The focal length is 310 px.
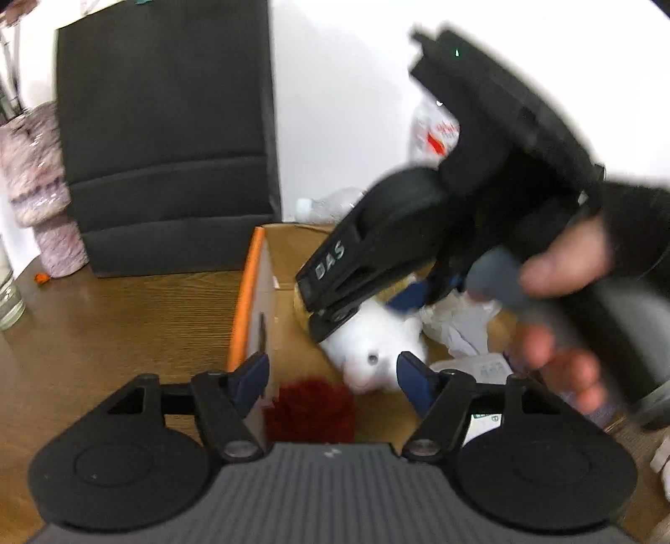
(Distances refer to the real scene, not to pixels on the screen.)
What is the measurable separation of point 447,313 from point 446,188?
176 millimetres

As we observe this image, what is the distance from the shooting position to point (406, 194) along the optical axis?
10.1 centimetres

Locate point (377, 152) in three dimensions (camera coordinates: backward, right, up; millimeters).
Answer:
(-398, 61, 174)

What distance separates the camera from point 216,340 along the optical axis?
0.253m

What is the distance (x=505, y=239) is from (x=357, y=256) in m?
0.059

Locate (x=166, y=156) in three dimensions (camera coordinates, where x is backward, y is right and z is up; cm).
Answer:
(-25.9, -16.5, 12.2)

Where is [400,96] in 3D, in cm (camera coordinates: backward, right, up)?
(-35.1, 8.8, 24.1)

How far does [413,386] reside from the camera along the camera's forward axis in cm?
11.2

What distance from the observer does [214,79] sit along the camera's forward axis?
223 millimetres

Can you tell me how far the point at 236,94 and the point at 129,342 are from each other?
9.73 inches

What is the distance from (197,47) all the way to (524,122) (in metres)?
0.275

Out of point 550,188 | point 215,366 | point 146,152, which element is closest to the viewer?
point 550,188

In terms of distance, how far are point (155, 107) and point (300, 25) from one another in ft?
0.658

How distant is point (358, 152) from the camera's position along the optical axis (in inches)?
15.62

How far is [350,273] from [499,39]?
1.447 feet

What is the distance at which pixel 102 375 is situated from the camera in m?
0.211

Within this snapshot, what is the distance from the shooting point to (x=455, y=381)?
91 millimetres

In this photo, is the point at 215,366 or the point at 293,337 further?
the point at 293,337

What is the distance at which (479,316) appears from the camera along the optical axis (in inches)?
9.96

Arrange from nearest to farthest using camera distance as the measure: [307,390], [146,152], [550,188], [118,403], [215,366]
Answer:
1. [118,403]
2. [550,188]
3. [307,390]
4. [215,366]
5. [146,152]

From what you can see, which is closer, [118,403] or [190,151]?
[118,403]

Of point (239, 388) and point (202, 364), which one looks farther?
point (202, 364)

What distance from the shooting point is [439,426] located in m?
0.067
